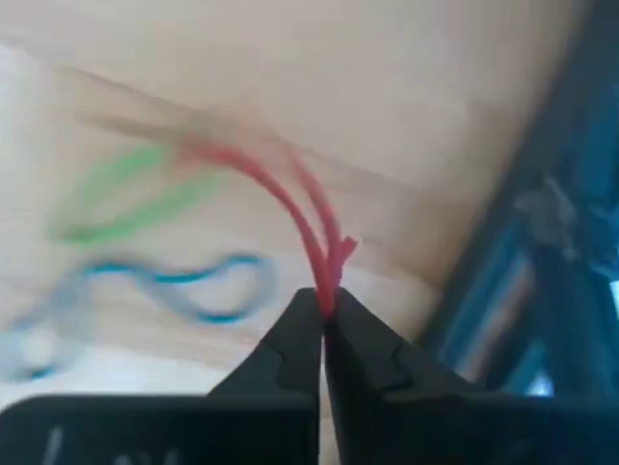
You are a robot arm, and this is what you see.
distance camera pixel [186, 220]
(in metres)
approximately 0.177 m
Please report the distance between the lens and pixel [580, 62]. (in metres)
approximately 0.189 m
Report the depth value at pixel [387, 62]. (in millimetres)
approximately 174 mm
